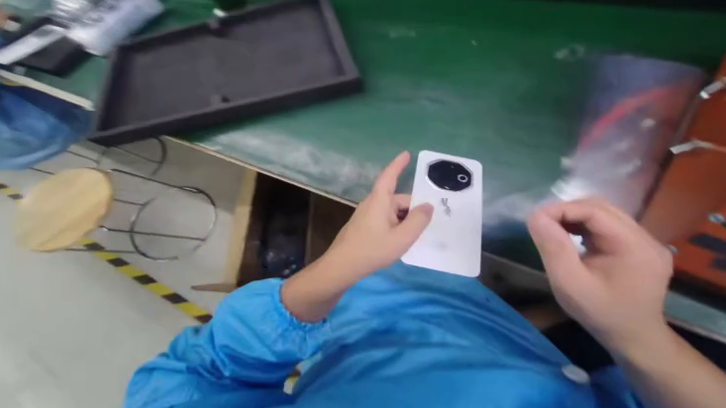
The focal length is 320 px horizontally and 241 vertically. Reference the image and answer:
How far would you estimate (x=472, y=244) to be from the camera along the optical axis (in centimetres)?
33.3

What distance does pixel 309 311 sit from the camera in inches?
12.47

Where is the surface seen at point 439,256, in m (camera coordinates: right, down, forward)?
(0.069, 0.062, 0.324)

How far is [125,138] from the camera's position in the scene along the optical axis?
0.443m

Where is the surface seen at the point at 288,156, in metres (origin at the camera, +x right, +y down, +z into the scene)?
(-0.103, -0.087, 0.420)

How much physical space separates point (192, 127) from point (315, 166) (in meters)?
0.211

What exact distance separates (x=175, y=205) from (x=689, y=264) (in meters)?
1.437

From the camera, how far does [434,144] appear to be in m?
0.395

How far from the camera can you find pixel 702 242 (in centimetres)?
27.7

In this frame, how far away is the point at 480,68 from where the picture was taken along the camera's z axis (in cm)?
41.1

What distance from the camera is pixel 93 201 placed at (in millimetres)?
814

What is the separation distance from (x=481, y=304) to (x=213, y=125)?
48.4 cm

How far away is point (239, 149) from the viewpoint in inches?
17.24

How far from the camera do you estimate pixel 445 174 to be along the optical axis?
14.29 inches

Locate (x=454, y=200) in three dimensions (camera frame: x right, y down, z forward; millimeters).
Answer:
(94, -8, 351)
